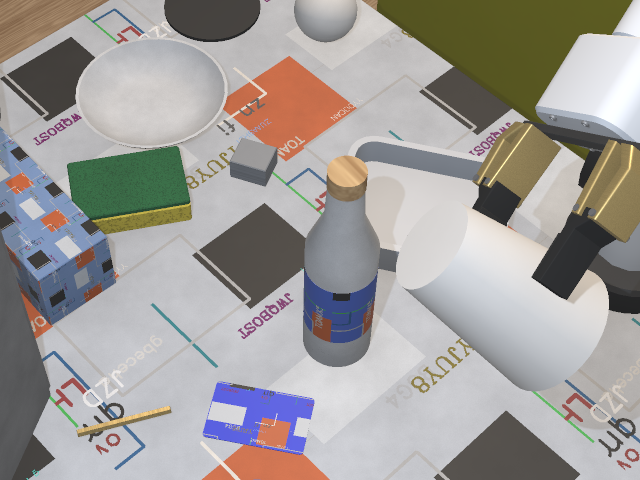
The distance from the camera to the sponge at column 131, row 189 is 44 inches.
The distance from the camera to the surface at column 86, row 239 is 41 inches.
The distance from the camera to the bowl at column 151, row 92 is 48 inches.
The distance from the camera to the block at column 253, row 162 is 45 inches.
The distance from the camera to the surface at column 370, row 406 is 40 inches.
